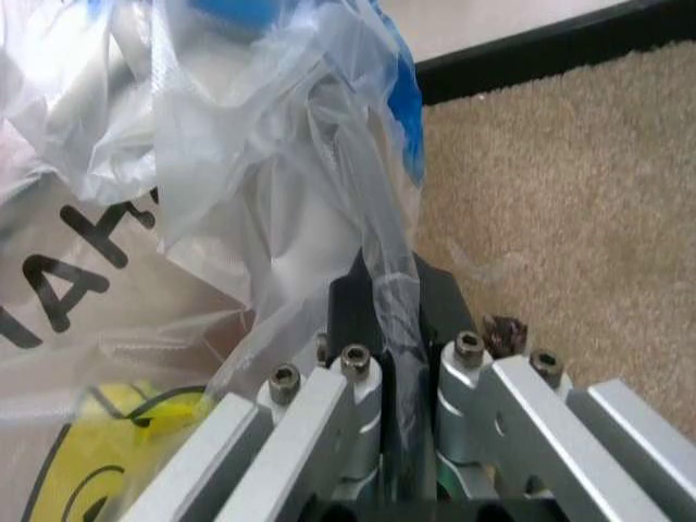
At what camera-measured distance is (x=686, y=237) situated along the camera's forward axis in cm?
30.9

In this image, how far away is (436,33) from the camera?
38.7 centimetres

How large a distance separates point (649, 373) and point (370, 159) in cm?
31.2

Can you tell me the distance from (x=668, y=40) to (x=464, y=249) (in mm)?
258

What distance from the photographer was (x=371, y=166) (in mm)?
114

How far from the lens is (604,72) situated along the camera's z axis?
381mm

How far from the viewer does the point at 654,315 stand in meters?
0.30

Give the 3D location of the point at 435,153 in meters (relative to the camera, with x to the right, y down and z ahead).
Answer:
(0.111, -0.101, 0.431)

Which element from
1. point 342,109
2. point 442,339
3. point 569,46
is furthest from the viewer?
point 569,46

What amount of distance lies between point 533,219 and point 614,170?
0.08 m

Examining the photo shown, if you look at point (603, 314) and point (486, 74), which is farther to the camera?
point (486, 74)

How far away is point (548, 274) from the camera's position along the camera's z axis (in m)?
0.34

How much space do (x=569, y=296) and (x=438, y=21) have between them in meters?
0.25

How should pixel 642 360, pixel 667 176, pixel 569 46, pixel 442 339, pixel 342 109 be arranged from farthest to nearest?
pixel 569 46
pixel 667 176
pixel 642 360
pixel 342 109
pixel 442 339

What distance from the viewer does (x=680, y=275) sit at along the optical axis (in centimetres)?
30.2

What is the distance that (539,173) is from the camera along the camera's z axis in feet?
1.23

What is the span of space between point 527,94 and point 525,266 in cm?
16.4

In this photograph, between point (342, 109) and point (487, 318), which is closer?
point (342, 109)

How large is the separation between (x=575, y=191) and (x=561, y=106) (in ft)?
0.27

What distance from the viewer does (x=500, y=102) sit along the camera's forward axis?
41.7cm

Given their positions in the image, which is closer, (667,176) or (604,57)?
(667,176)

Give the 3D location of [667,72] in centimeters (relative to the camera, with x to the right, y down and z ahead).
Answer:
(32.9, -14.6, 35.7)

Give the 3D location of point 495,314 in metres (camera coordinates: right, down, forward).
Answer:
(0.149, 0.038, 0.346)
